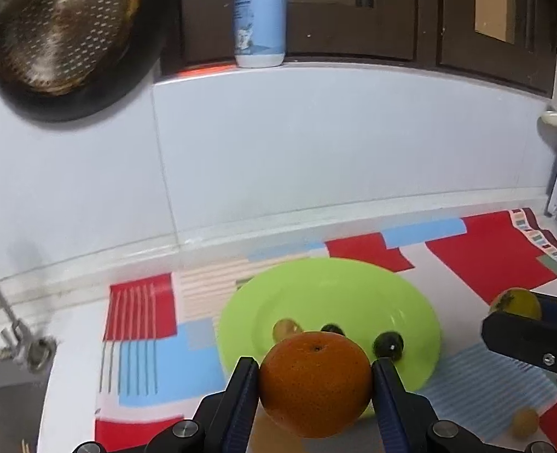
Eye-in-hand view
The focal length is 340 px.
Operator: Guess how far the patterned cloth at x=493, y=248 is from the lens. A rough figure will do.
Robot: About 44 cm from the camera.
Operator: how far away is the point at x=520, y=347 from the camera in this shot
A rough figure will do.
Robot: 10 cm or so.
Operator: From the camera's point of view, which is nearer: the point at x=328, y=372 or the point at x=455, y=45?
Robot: The point at x=328, y=372 is closer to the camera.
